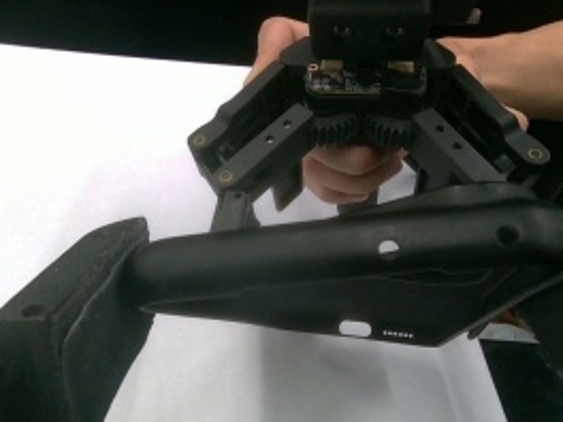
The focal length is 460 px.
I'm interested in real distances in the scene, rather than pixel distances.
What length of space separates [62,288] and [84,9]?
3.262ft

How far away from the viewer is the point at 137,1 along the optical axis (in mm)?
883

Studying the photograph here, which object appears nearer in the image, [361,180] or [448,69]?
[448,69]

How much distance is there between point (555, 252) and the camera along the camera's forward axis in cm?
7.4

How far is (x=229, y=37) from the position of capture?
89.3cm

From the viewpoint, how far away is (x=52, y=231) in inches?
11.21

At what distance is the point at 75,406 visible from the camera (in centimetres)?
7.0

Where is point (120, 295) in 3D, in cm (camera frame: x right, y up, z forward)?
(-2.9, -1.5, 8.5)

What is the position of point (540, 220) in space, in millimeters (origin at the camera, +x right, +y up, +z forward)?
(42, -2, 74)

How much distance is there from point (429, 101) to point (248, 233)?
5.31 inches

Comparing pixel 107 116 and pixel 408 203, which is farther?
pixel 107 116

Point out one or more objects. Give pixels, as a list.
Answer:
- phone [542,399]

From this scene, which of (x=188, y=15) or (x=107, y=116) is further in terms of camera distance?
(x=188, y=15)

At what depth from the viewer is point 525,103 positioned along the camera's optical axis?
13.00 inches

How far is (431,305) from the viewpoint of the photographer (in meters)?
0.103

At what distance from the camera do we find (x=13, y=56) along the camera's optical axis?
466 millimetres

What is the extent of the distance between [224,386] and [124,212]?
0.468ft

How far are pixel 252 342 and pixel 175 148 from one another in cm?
19.0
